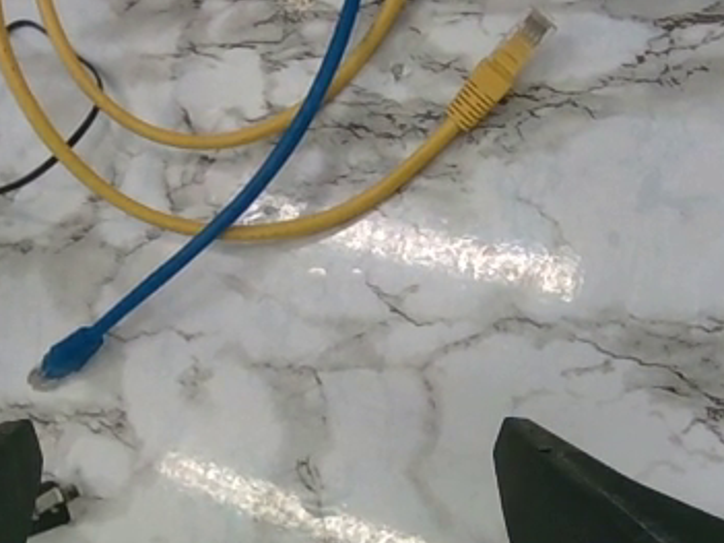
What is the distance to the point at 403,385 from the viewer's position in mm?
286

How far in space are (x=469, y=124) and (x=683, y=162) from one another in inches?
2.69

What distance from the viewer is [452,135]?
0.287m

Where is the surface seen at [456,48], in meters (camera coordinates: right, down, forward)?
(0.033, -0.078, 0.297)

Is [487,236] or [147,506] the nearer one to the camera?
[487,236]

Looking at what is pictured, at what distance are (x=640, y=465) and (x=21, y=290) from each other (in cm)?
26.7

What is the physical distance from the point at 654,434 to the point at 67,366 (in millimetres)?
224

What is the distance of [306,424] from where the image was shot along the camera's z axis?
297 millimetres

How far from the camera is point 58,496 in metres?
0.316

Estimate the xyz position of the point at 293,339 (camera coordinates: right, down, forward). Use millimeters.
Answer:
(-26, 26, 304)

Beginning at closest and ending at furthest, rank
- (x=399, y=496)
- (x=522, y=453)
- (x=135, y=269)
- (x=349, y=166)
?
1. (x=522, y=453)
2. (x=399, y=496)
3. (x=349, y=166)
4. (x=135, y=269)

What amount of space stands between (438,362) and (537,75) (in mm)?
103

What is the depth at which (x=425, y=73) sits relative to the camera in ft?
0.983

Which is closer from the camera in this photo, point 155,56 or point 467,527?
point 467,527

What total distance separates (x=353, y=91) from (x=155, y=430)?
0.506 feet

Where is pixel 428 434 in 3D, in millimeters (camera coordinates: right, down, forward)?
(22, 56, 280)

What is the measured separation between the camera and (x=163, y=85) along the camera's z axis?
34.3cm

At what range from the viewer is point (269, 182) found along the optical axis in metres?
0.290

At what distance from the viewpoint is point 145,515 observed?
316mm

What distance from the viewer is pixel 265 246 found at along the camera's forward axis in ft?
1.030

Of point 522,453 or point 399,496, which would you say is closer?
point 522,453

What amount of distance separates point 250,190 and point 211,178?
0.044 meters

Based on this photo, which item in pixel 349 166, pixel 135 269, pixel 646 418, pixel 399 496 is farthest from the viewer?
pixel 135 269
